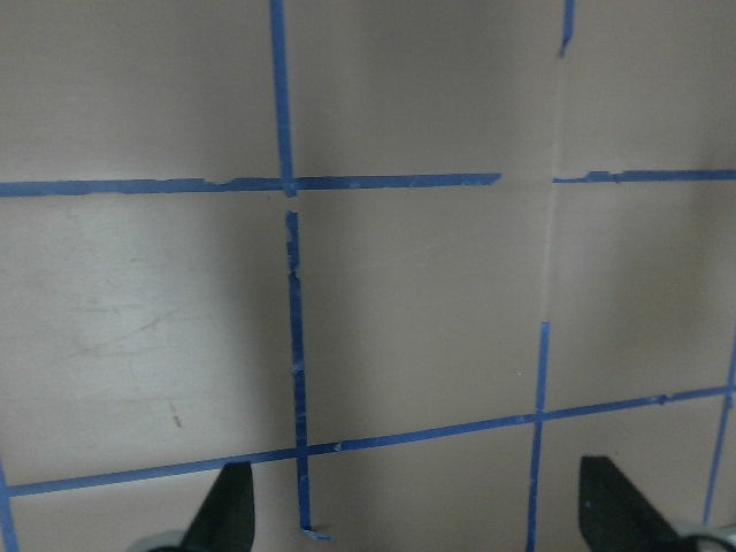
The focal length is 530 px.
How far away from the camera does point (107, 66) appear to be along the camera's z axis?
371 mm

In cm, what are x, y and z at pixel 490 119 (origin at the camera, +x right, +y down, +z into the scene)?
(10.1, -13.5, 45.4)

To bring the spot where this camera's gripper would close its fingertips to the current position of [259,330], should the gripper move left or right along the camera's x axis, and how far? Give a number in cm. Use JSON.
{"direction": "left", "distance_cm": 10.6}

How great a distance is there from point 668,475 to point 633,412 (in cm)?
10.9

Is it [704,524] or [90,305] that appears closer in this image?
[90,305]

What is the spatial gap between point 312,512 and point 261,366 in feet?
0.52

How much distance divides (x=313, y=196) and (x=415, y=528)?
349 millimetres

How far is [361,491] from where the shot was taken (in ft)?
1.68

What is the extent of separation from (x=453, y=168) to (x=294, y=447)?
0.935 feet

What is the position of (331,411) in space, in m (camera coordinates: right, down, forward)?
(-0.036, 0.120, 0.482)

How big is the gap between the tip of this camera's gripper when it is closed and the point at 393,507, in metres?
0.40

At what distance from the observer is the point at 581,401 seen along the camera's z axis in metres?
0.56

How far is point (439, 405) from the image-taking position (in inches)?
20.09

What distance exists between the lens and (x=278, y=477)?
0.48m

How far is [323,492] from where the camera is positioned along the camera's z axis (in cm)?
50.1

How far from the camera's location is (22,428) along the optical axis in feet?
1.37

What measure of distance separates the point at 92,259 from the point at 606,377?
1.623 ft

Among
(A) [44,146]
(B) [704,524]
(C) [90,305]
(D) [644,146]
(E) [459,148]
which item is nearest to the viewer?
(A) [44,146]

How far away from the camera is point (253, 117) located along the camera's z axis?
40.4 cm

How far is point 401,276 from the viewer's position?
0.47 m

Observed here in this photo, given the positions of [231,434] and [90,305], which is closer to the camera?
[90,305]

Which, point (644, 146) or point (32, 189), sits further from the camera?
point (644, 146)

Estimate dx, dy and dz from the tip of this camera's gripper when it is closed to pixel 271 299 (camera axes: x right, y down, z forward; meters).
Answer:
(-0.095, -0.040, 0.283)

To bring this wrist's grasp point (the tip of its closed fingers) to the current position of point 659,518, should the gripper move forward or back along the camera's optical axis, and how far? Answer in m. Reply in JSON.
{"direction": "back", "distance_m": 0.048}

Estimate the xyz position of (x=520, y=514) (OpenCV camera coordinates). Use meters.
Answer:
(0.159, 0.253, 0.570)

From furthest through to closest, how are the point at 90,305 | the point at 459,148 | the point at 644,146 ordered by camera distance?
1. the point at 644,146
2. the point at 459,148
3. the point at 90,305

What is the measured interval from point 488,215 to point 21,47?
1.222 feet
